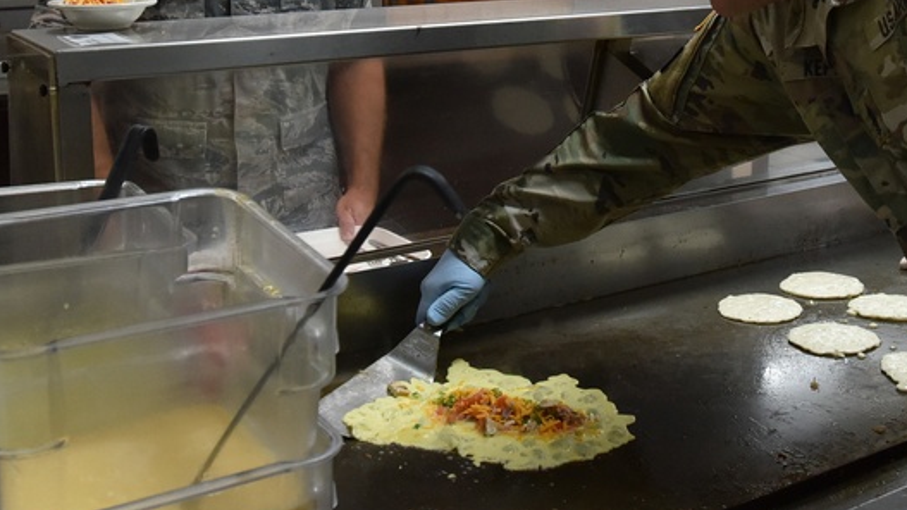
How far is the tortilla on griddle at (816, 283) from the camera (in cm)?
220.3
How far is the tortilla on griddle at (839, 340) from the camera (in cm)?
197.3
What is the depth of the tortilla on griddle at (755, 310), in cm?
208.2
